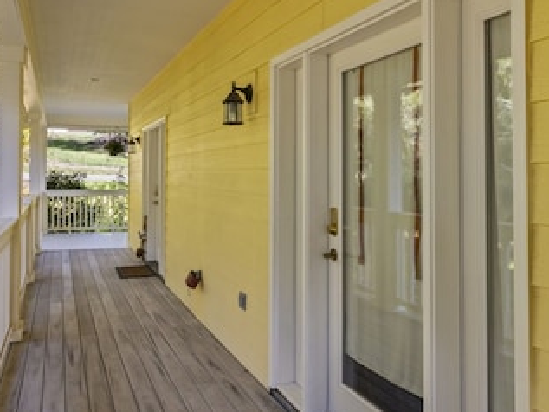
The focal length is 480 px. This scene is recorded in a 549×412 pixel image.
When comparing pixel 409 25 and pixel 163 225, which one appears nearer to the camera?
pixel 409 25

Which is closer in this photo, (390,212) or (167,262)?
(390,212)

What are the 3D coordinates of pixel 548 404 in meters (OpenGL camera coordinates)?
(0.71, -0.52, -1.48)

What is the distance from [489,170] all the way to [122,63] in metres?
4.60

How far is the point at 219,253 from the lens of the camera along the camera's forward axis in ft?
13.3

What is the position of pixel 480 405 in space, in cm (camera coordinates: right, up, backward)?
(69, -68, -188)

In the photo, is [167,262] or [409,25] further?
[167,262]

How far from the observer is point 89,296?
5057mm

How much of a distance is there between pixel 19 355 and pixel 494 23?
3524mm

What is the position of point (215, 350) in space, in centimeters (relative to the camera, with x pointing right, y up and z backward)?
(-48, -109, -377)

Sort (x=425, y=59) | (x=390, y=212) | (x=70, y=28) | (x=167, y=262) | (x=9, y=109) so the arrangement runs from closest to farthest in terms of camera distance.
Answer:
1. (x=425, y=59)
2. (x=390, y=212)
3. (x=9, y=109)
4. (x=70, y=28)
5. (x=167, y=262)

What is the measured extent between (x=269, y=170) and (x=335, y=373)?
1.19 metres

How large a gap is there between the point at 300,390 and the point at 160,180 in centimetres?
394

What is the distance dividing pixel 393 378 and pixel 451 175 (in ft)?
3.31

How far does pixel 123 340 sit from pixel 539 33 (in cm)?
345

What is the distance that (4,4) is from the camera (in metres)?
2.54

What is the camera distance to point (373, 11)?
2.08 meters

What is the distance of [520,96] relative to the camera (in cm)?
149

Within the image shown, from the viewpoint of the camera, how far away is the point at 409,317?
225cm

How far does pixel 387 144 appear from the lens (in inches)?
91.4

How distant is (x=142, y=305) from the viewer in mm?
4878

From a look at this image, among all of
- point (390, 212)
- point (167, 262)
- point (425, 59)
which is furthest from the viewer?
point (167, 262)

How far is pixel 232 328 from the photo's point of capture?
3.68 metres
